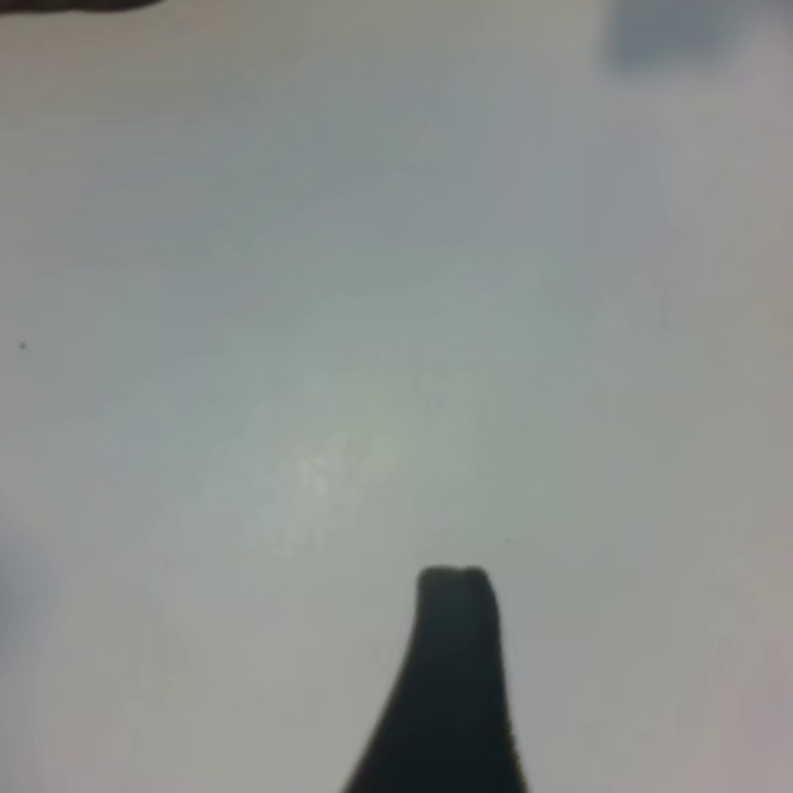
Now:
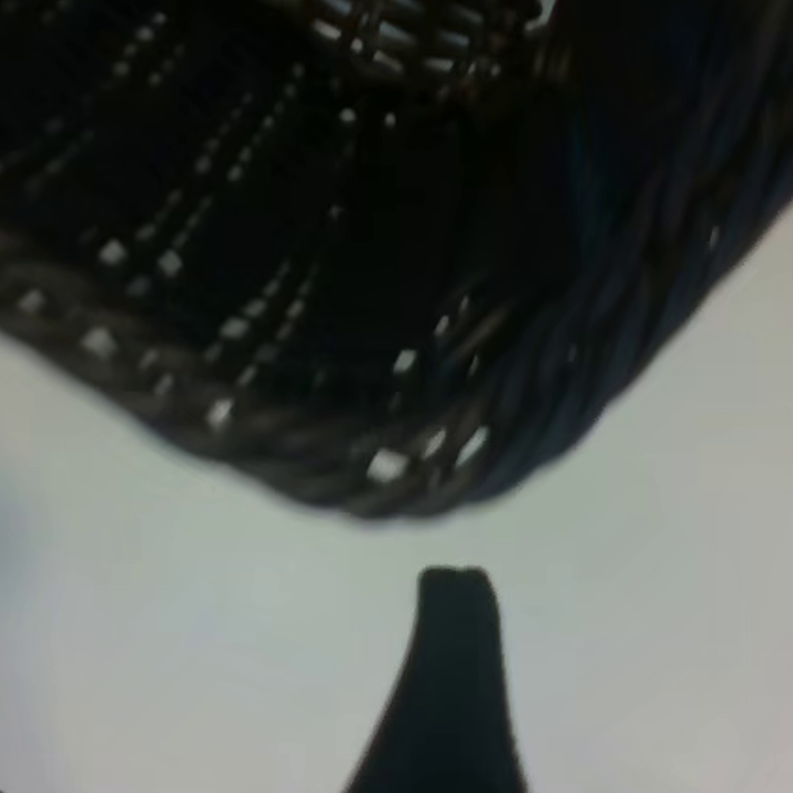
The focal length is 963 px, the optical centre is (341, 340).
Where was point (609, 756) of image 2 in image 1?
out of view
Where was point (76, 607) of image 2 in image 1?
[74, 665]
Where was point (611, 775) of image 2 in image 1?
out of view
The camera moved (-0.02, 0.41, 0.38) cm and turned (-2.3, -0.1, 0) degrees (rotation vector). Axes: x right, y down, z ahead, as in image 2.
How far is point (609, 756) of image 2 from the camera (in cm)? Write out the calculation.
In image 1: out of view, so can't triangulate
Depth ≈ 18.7 cm
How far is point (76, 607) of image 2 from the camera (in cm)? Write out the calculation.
In image 1: (74, 665)
Lens distortion: small
Without the rotation = (74, 665) rotated by (2.3, 0.1, 0) degrees = (79, 622)
Shift in y = 622 - 607 = 15 px
Pixels from centre = 622 - 340 = 282 px
Depth = (focal length * move down - pixels from centre * move ahead) / shift = (963 * 0.41 - 282 * 0.38) / 15 = (394.83 - 107.16) / 15 = 287.67 / 15 = 19.2 cm
